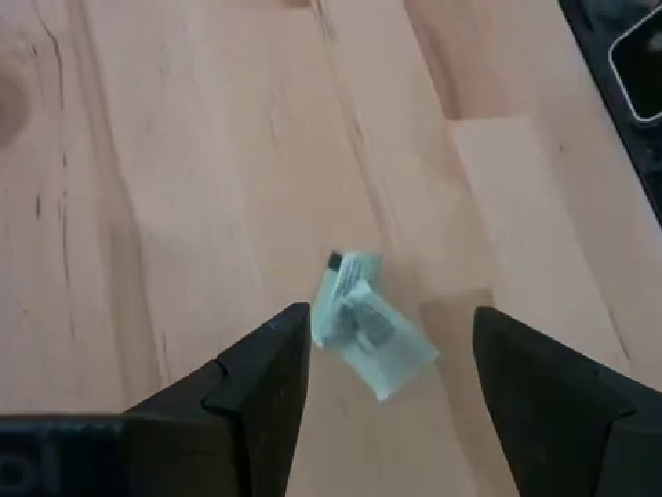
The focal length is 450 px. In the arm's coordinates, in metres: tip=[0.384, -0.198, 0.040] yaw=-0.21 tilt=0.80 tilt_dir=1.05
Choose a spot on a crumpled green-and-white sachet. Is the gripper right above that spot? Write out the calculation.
Crumpled green-and-white sachet: at (366, 327)
Where the gripper would land: (352, 357)
Offset right in the image: about 0.004 m
Offset up in the image: about 0.009 m
Image right, in the arm's axes = (cos(yaw), sin(yaw)) = (cos(-0.21), sin(-0.21)) = (0.978, -0.208)
Image up, in the arm's axes = (-sin(yaw), cos(yaw)) = (0.208, 0.978)
Move = offset right * image right + offset up * image up = 0.004 * (0.978, -0.208) + 0.009 * (0.208, 0.978) = (0.006, 0.008) m
Goal = tip + move = (0.384, -0.198) + (0.006, 0.008) = (0.390, -0.190) m
Distance to move = sqrt(0.006^2 + 0.008^2) = 0.010 m
Lined up (within 0.02 m)? 0.010 < 0.02, so yes
